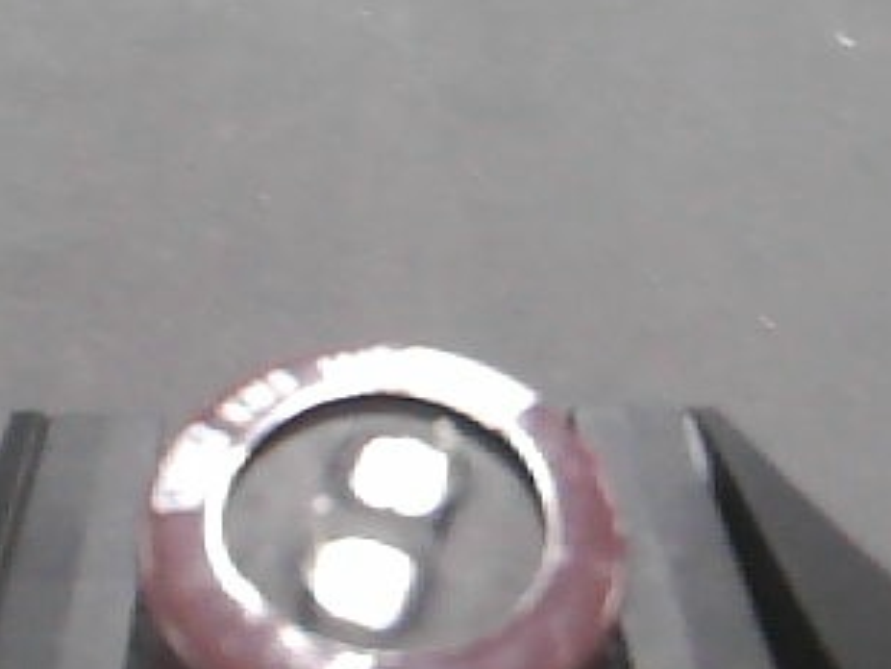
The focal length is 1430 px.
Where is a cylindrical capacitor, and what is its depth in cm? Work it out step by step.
Location: (384, 552)
Edge pixels: (145, 607), (618, 607)
Size in pixels = 618 - 145 = 473 px
Real size: about 2.9 cm
Distance from the camera = focal length * real size / size in pixels = 1430 * 2.9 / 473 = 8.8 cm
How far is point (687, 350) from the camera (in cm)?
61.5
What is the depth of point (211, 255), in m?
0.63
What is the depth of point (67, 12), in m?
0.76
